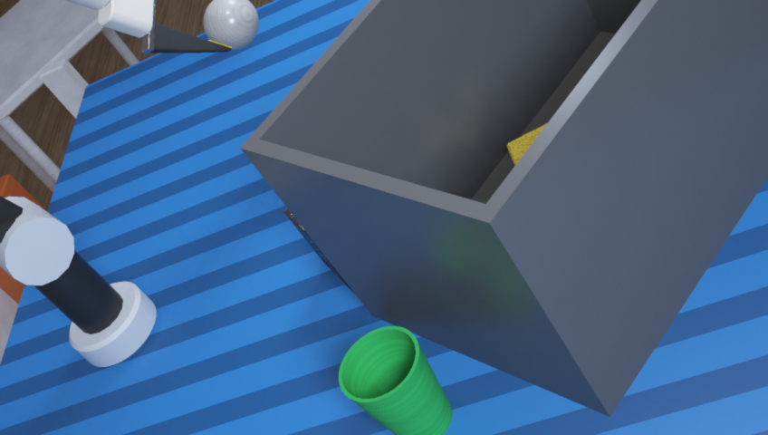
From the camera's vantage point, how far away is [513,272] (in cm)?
70.5

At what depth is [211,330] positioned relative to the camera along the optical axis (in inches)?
42.63

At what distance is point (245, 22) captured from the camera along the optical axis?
1101 mm

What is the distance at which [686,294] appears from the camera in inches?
33.07

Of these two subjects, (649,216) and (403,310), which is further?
(403,310)

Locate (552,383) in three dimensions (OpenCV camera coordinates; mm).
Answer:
(125, 123, 827)

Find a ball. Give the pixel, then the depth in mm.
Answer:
(231,23), 1095 mm

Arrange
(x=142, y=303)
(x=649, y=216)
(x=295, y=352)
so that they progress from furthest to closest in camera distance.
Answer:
(x=142, y=303)
(x=295, y=352)
(x=649, y=216)

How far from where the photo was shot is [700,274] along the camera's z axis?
0.85 m

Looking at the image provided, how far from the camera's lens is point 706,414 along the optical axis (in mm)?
770

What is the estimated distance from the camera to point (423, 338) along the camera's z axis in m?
0.94

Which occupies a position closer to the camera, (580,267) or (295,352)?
(580,267)

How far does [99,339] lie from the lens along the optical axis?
1098 millimetres

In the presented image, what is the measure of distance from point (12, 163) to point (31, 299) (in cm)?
212.3

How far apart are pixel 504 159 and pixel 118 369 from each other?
43.5cm

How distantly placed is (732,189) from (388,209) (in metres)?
0.28

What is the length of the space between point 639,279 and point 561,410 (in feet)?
0.38

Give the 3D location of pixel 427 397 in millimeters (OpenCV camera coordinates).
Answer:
(32, 134, 834)
